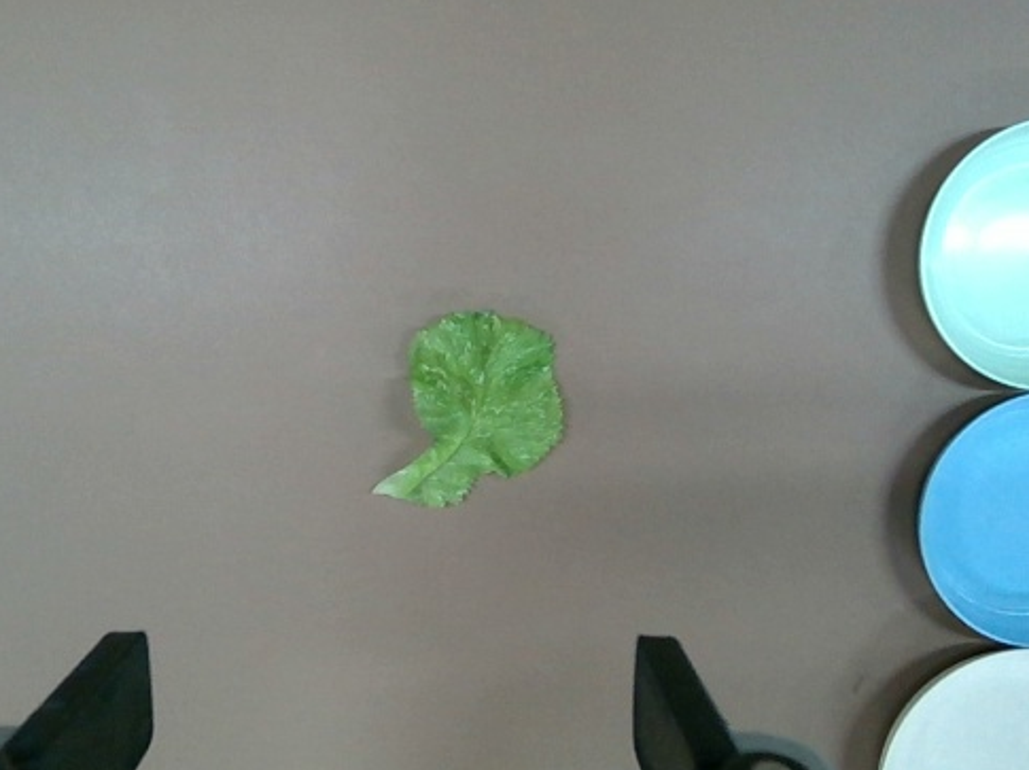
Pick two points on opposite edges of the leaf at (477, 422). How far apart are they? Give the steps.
Real size ≈ 14.0 cm
Opposite edges: (458, 500), (504, 319)
Apparent size = √((504 - 458)² + (500 - 319)²) = 187 px
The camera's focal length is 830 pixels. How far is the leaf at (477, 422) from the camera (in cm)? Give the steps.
Depth = focal length · real size / apparent size = 830 · 14.0 / 187 = 62.1 cm
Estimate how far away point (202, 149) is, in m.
0.60
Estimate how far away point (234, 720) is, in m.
0.64
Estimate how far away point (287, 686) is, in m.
0.64
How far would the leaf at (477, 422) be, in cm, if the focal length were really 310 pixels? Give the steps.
Depth = focal length · real size / apparent size = 310 · 14.0 / 187 = 23.2 cm
